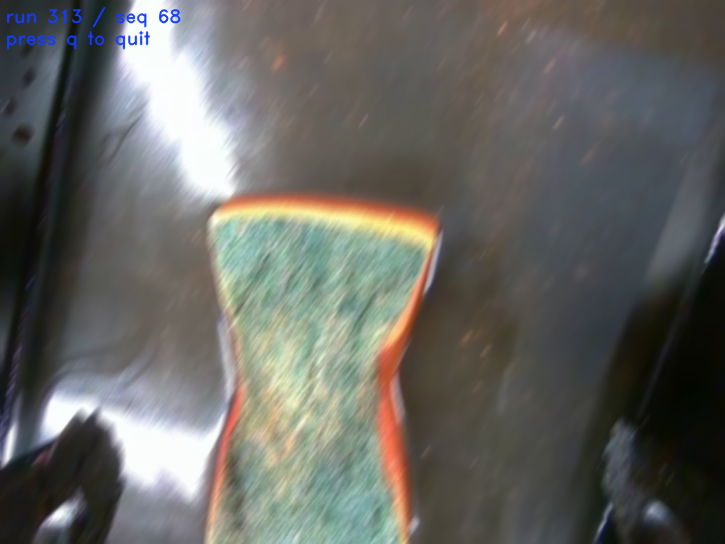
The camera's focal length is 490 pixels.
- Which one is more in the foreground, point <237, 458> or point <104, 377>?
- Point <237, 458>.
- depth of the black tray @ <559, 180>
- 134 mm.
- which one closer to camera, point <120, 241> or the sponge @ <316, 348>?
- The sponge @ <316, 348>.
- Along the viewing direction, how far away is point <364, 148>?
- 135 mm.
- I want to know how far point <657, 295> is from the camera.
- 137 mm.
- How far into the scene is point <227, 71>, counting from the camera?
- 133 mm.
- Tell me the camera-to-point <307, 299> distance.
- 118 mm.
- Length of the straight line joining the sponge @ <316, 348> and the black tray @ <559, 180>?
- 80 mm.
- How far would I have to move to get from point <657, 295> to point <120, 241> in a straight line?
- 154 mm.
